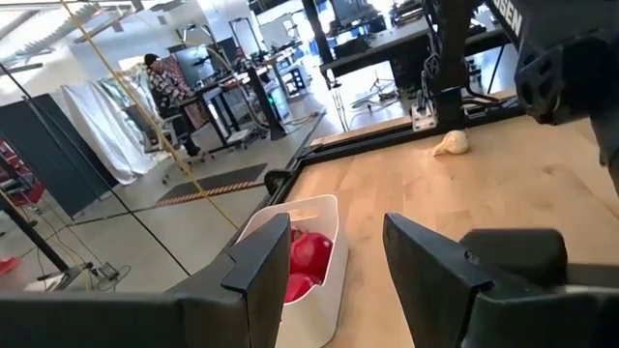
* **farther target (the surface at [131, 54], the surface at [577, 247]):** surface at [131, 54]
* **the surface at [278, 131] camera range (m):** 4.5
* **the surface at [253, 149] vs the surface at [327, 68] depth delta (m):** 3.2
